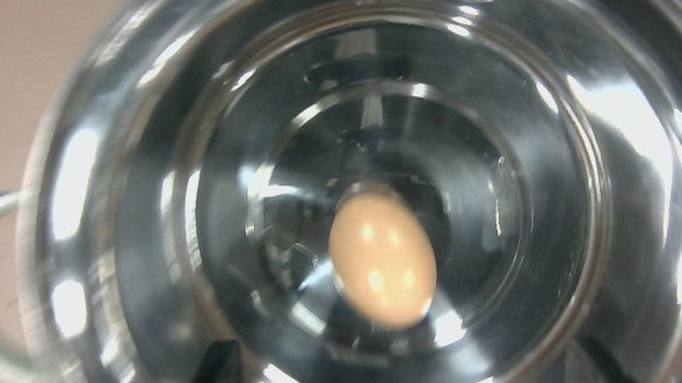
**Robot: what's my move to the egg in my own frame, on all axes? A rough figure will do.**
Left 3 millimeters / up 9 millimeters / forward 73 millimeters

